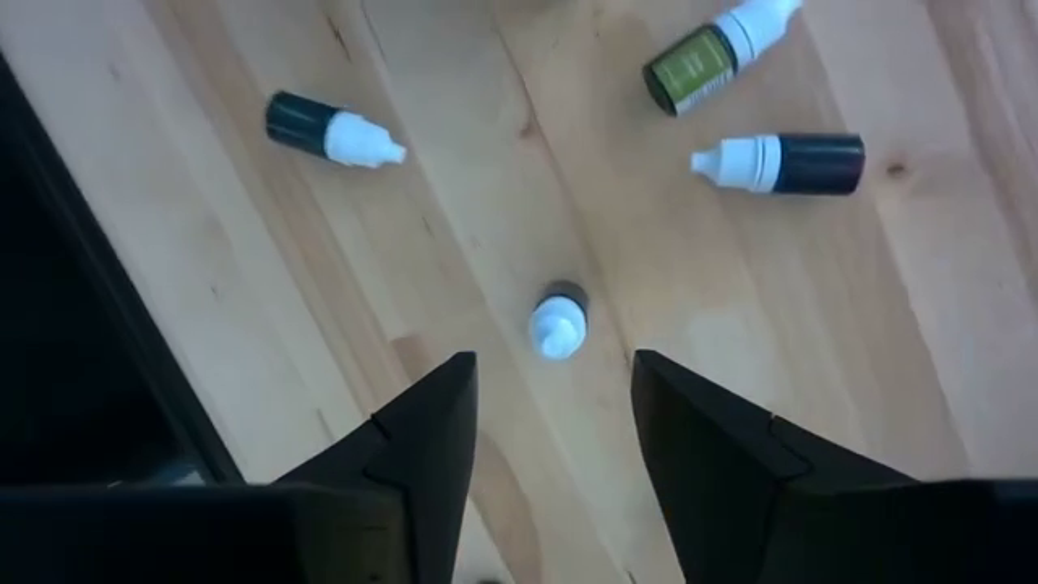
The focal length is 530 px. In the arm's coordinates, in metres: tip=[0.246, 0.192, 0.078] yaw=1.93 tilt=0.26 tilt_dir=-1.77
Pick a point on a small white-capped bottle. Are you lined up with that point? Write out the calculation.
Small white-capped bottle: at (557, 322)
Going straight down, the gripper lands at: (590, 307)
Gap right in the image ~ -0.009 m
Gap up in the image ~ -0.002 m
Image right, in the arm's axes = (cos(yaw), sin(yaw)) = (cos(1.93), sin(1.93)) = (-0.352, 0.936)
Image up, in the arm's axes = (-sin(yaw), cos(yaw)) = (-0.936, -0.352)
Move = gap right * image right + gap up * image up = -0.009 * (-0.352, 0.936) + (-0.002) * (-0.936, -0.352) = (0.005, -0.008) m
New position = tip + move = (0.246, 0.192) + (0.005, -0.008) = (0.251, 0.184) m
Distance to move = sqrt(0.005**2 + (-0.008)**2) = 0.009 m
Lined up (within 0.02 m)? 0.009 < 0.02, so yes
